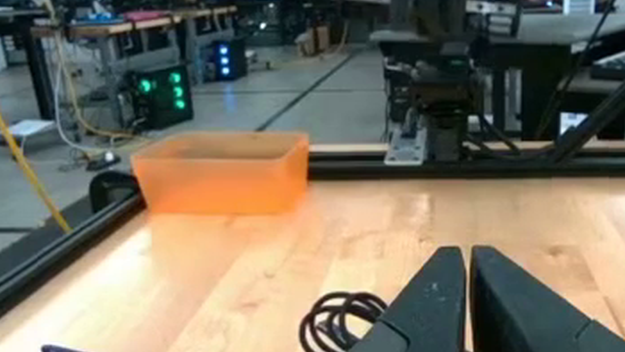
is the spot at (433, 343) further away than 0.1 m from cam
No.
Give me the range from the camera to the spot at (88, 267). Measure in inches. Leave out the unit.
23.0
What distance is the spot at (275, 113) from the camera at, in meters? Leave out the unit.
4.985
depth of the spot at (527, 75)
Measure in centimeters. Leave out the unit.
103.0
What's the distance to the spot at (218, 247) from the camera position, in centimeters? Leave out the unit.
60.2
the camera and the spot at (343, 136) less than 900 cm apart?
Yes.
